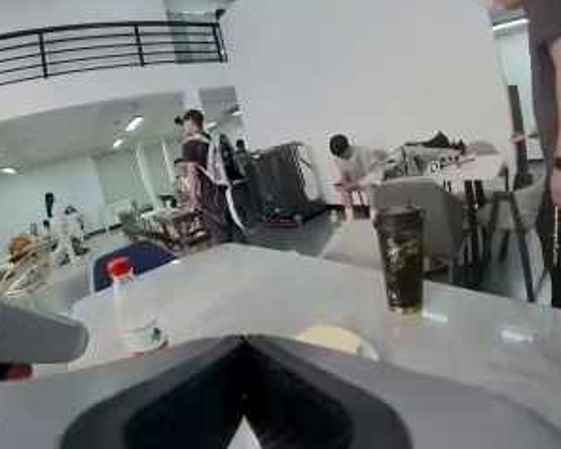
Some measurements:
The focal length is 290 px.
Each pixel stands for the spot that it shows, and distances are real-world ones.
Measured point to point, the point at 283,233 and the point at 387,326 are 3019 millimeters apart.
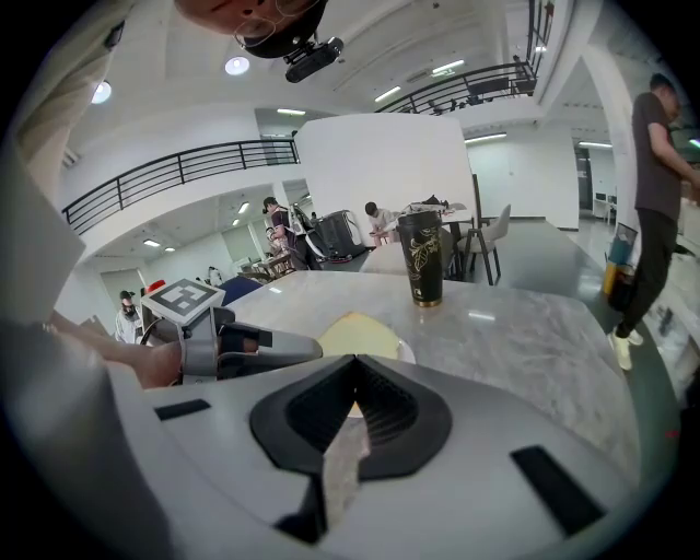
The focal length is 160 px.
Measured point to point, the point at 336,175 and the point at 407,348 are 3858 millimeters apart.
